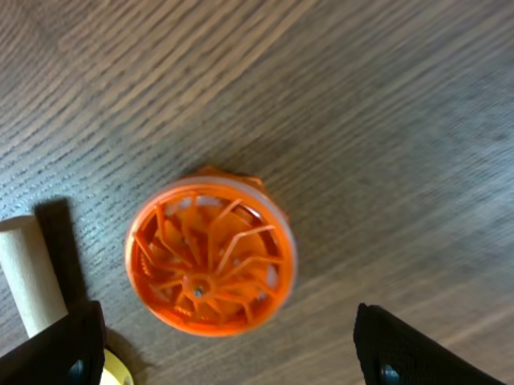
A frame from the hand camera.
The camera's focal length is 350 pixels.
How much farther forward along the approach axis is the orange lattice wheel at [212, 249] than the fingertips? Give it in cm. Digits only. 1.1
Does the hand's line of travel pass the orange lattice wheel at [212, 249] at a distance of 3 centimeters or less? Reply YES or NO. YES.
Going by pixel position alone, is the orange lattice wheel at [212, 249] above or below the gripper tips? Above.
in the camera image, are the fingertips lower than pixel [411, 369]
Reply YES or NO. NO.
